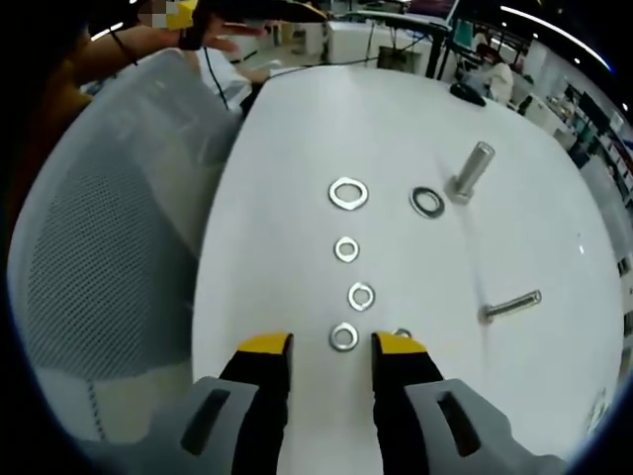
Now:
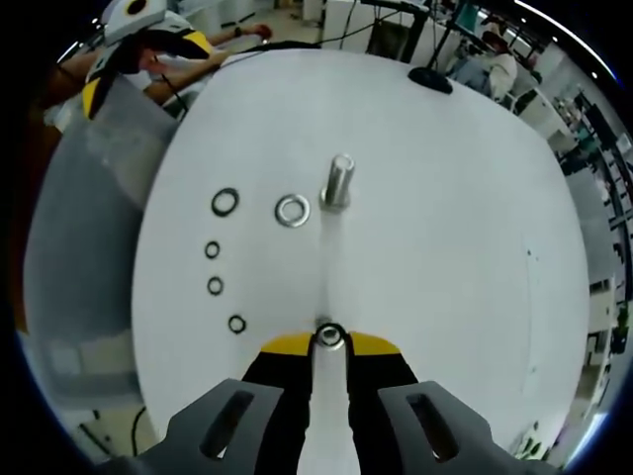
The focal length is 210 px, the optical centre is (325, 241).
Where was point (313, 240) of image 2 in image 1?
[453, 230]
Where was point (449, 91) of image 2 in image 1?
[483, 104]
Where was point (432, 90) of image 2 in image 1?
[470, 103]
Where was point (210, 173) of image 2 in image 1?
[309, 162]
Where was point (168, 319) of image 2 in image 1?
hidden
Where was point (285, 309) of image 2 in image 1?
[449, 307]
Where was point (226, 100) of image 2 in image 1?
[295, 100]
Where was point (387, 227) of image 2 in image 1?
[498, 215]
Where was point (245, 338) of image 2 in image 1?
hidden
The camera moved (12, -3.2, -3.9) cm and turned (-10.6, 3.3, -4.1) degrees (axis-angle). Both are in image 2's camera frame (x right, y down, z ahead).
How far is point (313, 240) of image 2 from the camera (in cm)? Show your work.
Same point in image 1: (453, 230)
Lens distortion: too large to triangulate
Estimated depth ≈ 20.4 cm
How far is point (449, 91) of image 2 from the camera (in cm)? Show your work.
Same point in image 1: (483, 104)
Lens distortion: too large to triangulate
Estimated depth ≈ 31.7 cm
